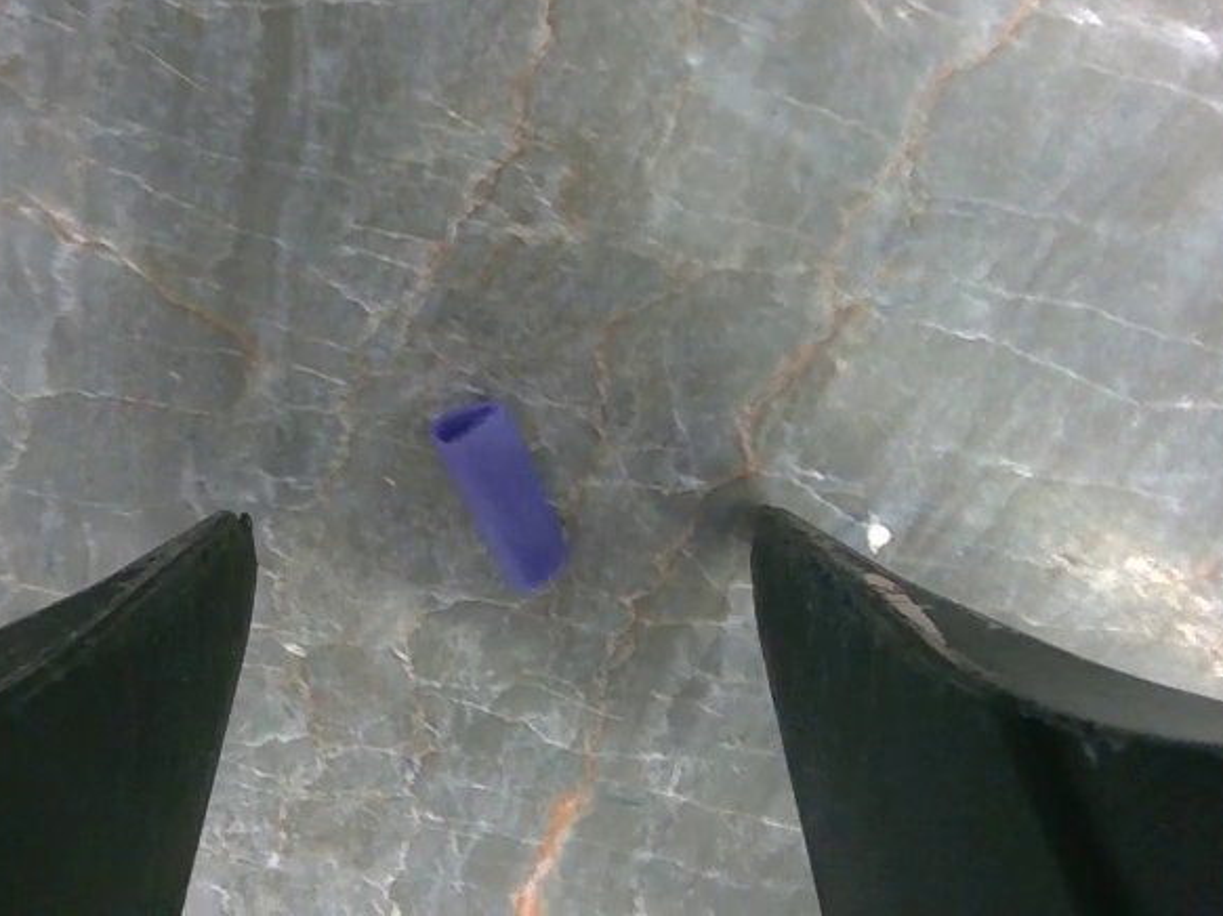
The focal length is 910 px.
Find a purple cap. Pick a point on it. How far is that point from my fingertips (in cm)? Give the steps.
Where the fingertips would meet: pixel (500, 528), depth ≈ 14.9 cm
Purple cap: pixel (475, 433), depth ≈ 14.1 cm
Ahead = object depth - fingertip depth = 14.1 - 14.9 = -0.8 cm
Right of the fingertips ≈ -0.4 cm
Down from the fingertips ≈ -1.6 cm
Total distance = sqrt(ahead^2 + right^2 + down^2) = sqrt((-0.8)^2 + (-0.4)^2 + (-1.6)^2) = 1.8 cm
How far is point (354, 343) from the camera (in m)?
0.142
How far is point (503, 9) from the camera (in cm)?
11.9
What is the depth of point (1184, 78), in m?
0.116
